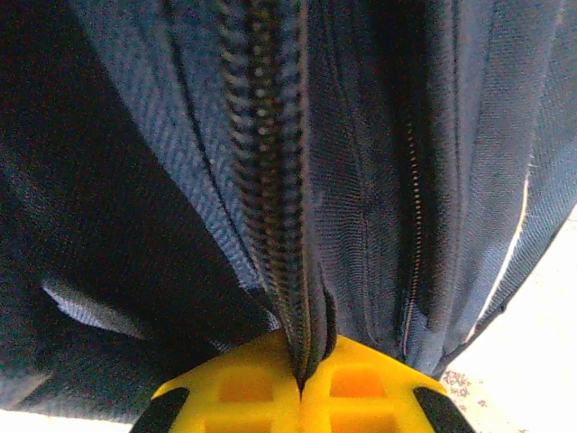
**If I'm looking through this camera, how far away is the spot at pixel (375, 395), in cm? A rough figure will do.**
6cm or so.

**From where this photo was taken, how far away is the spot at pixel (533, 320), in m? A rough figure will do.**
Looks like 0.58m.

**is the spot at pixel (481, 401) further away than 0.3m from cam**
Yes

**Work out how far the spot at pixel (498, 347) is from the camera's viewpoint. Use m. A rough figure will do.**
It's roughly 0.59m from the lens.

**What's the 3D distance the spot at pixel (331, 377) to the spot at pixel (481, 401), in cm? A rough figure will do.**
roughly 66cm

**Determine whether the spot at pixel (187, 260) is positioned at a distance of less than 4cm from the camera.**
No

